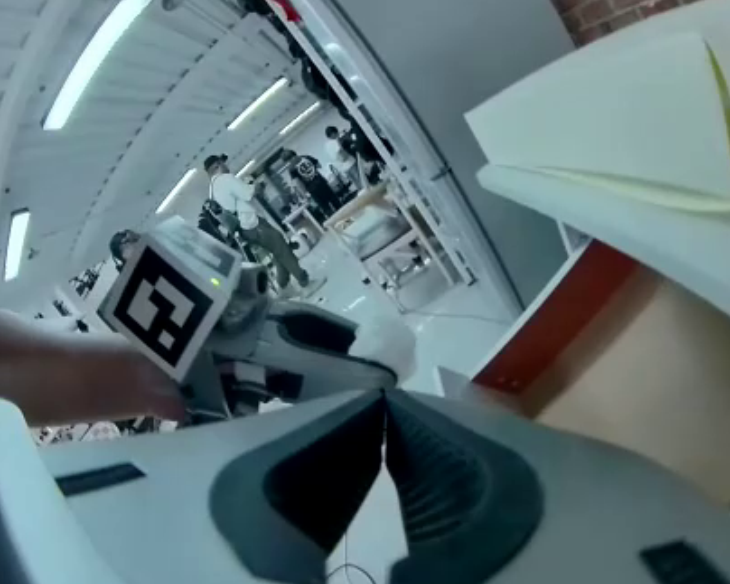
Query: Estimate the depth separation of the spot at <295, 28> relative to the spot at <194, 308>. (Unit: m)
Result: About 0.639 m.
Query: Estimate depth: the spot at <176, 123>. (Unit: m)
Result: About 2.863 m.
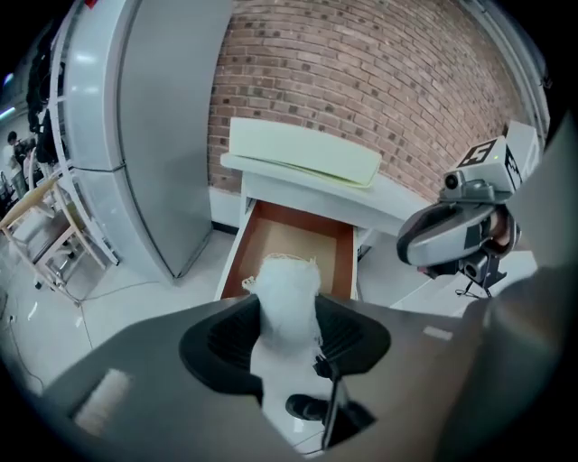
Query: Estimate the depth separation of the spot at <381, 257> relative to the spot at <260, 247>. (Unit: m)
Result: About 0.463 m.
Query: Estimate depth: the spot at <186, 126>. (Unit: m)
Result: About 0.432 m.
